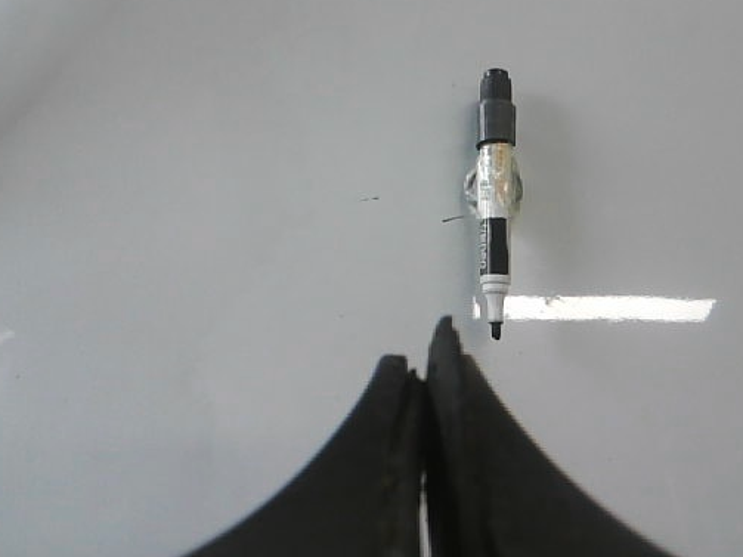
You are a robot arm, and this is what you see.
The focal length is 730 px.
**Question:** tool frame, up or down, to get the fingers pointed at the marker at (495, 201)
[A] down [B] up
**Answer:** [A] down

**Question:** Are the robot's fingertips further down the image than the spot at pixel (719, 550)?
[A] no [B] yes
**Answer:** [A] no

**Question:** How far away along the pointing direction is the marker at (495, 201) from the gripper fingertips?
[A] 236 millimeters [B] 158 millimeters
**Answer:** [A] 236 millimeters

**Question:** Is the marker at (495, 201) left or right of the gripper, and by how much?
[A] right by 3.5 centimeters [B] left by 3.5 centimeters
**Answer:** [A] right by 3.5 centimeters

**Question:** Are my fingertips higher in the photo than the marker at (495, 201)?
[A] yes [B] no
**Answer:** [B] no

